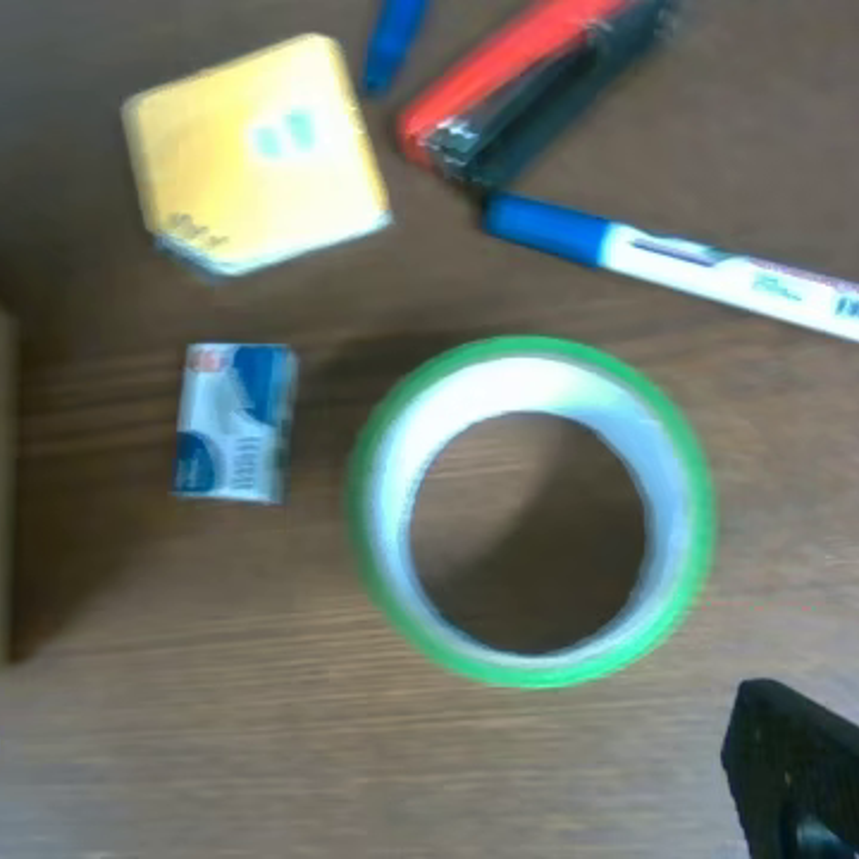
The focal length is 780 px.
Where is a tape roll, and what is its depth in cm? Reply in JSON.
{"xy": [507, 373], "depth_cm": 21.3}
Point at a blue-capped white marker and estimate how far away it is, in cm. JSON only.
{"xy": [831, 306], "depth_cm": 22.5}
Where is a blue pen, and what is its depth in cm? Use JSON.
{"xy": [380, 79], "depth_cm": 28.7}
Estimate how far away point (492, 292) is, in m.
0.263
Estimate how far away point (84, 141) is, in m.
0.316
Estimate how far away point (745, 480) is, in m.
0.232
